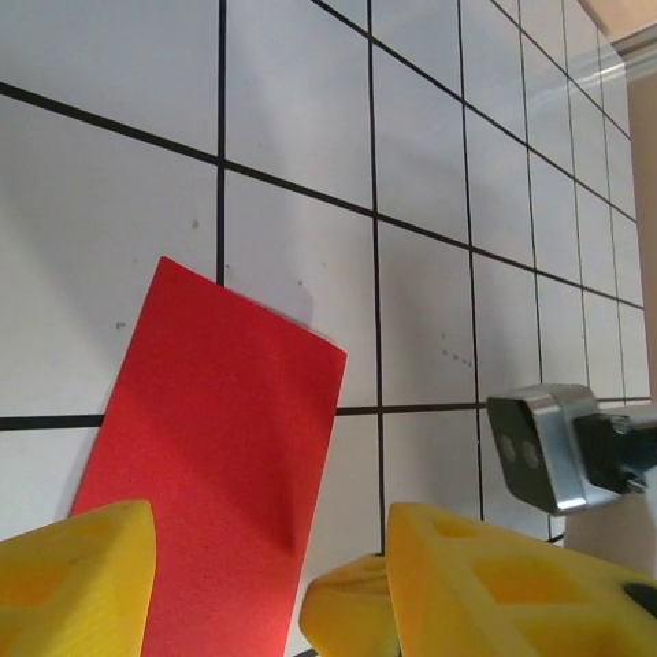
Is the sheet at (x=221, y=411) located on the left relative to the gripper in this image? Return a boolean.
True

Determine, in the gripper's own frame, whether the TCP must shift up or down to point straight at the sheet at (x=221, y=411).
down

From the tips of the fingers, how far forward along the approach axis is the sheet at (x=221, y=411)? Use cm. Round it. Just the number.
10

